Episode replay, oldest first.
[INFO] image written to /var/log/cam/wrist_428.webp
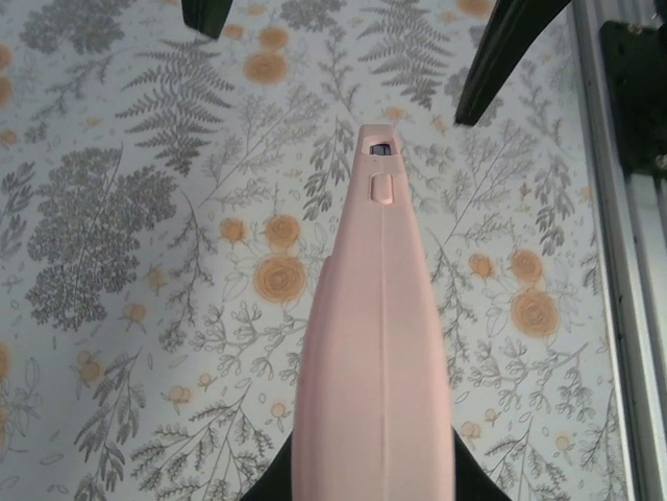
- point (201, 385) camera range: 316 mm
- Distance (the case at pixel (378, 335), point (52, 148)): 411 mm
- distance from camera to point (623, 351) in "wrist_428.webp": 341 mm
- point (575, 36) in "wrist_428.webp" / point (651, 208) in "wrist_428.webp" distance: 223 mm
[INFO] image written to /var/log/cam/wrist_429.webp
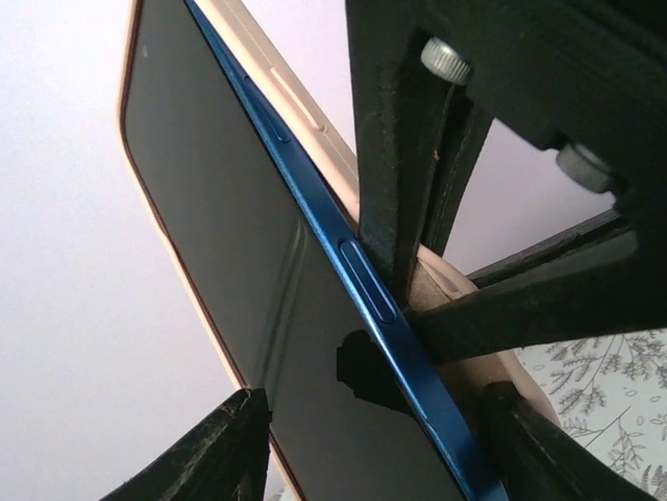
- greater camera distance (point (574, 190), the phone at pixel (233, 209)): Point (574, 190)
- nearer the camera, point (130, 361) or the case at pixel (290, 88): The case at pixel (290, 88)
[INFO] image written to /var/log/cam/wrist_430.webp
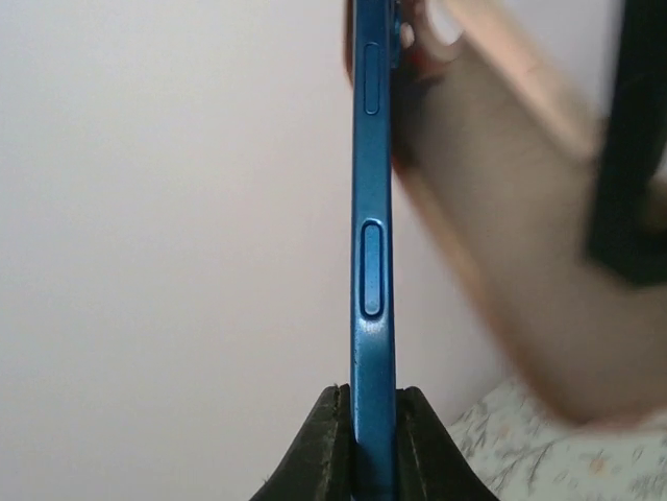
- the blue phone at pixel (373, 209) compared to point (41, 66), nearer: The blue phone at pixel (373, 209)
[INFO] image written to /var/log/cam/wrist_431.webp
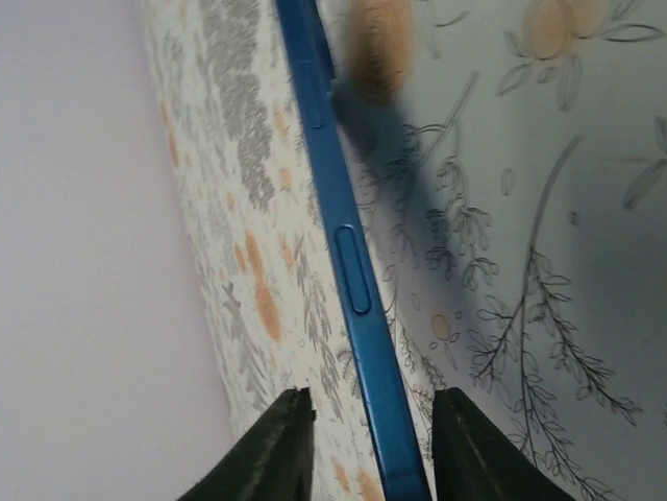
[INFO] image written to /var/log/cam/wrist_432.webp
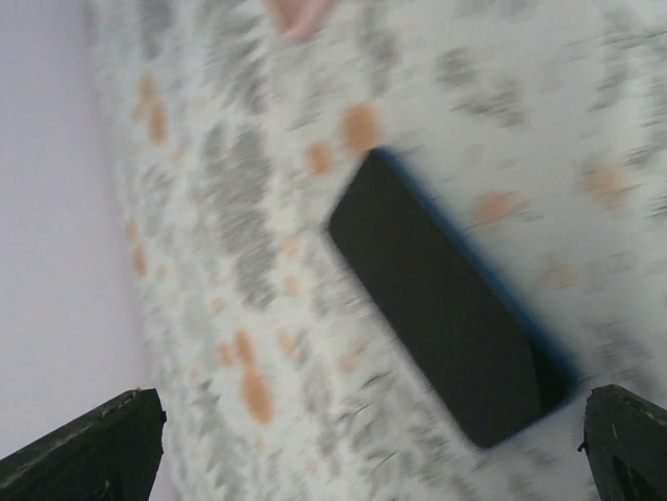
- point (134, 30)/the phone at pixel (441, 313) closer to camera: The phone at pixel (441, 313)
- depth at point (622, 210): 154 mm
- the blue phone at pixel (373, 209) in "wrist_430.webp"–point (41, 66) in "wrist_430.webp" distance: 341 mm
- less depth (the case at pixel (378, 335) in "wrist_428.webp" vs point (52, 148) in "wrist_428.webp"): The case at pixel (378, 335) in "wrist_428.webp"
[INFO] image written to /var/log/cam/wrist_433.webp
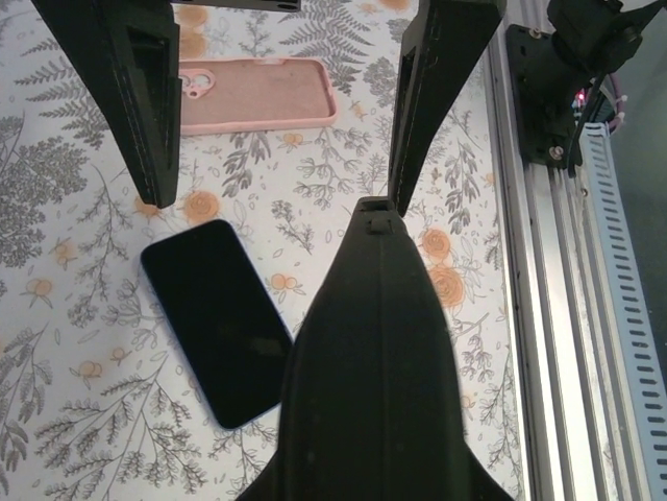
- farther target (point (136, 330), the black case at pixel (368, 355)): Point (136, 330)
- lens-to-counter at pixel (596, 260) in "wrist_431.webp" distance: 94 mm
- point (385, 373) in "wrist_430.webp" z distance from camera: 77 mm
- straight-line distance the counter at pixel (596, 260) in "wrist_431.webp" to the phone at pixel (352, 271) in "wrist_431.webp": 54 mm
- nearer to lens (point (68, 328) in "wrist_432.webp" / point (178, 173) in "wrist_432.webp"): Point (178, 173) in "wrist_432.webp"
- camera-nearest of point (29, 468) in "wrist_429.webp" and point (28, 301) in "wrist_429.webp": Point (28, 301) in "wrist_429.webp"
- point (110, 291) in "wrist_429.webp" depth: 389 mm
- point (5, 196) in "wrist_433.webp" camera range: 344 mm
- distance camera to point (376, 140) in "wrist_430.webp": 91 mm
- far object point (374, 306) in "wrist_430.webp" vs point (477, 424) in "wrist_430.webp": Point (477, 424) in "wrist_430.webp"
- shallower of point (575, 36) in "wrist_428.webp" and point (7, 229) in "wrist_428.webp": Point (7, 229) in "wrist_428.webp"
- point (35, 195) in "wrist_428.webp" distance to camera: 368 mm
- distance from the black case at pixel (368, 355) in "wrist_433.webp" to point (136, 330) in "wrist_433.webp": 309 mm
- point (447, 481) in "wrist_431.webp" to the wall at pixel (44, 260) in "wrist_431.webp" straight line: 524 mm
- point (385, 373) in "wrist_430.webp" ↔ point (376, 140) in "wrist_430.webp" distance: 45 mm
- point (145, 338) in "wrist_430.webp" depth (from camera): 396 mm
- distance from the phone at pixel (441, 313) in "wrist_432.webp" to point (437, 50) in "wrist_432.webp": 122 mm
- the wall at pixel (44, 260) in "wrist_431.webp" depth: 491 mm
